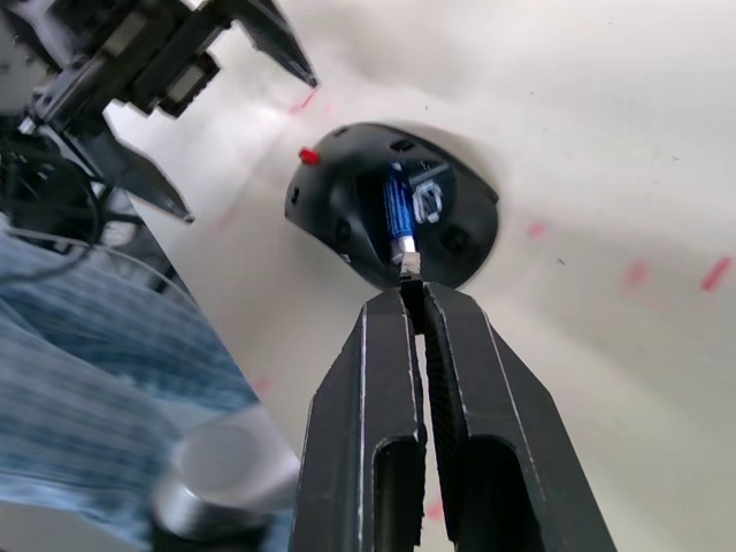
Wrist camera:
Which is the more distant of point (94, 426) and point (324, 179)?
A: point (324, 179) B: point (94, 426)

B

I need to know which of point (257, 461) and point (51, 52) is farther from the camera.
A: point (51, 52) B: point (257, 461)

B

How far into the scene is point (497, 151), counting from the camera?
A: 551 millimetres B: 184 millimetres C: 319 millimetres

B

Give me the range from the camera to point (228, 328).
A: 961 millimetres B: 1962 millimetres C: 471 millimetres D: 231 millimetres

D

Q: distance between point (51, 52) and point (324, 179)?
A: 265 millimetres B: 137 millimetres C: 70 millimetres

B

